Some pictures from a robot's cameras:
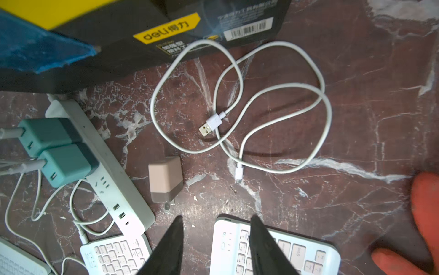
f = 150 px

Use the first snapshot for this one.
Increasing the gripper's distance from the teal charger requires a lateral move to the right.
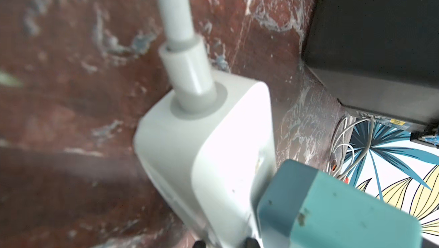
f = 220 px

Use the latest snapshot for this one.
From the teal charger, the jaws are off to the left as seen in the photo.
